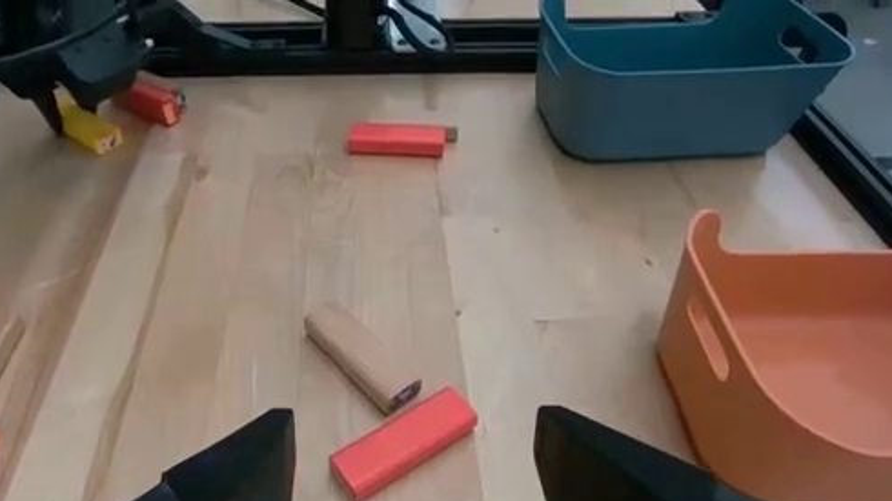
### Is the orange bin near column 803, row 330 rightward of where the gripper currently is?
Yes.

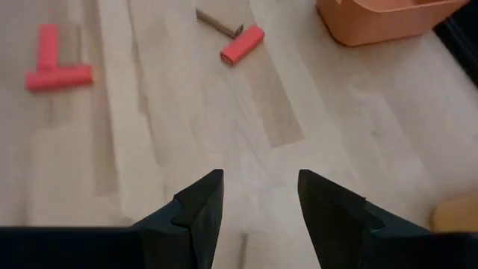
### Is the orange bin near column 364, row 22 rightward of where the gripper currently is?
Yes.

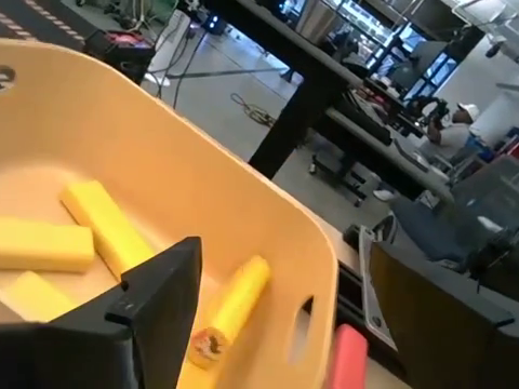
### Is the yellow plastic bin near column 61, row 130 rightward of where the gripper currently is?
No.

